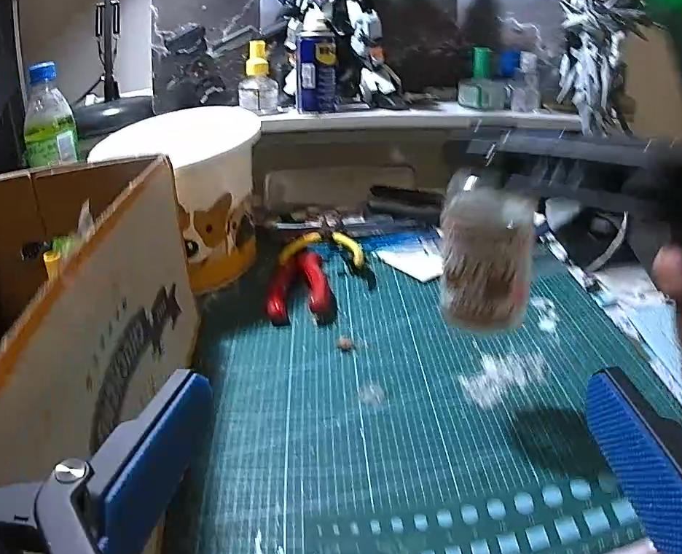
**Report the point-to-point distance between the spot at (361,113) and the spot at (295,267). Report lengths in m.**
0.189 metres.

**Going by depth from the camera, is the spot at (291,419) the nearer one relative to the spot at (295,267)? Yes or no?**
Yes.

**Give me the depth of the spot at (334,123). Report lengths in m.**
0.480 metres.

